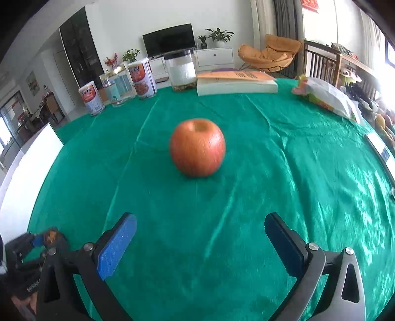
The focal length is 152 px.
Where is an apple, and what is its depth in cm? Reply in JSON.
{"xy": [197, 147], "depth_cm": 14.7}
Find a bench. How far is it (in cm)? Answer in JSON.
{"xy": [271, 173], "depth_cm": 16.8}
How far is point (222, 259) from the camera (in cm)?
11.8
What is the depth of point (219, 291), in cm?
9.9
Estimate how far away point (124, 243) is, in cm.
8.4
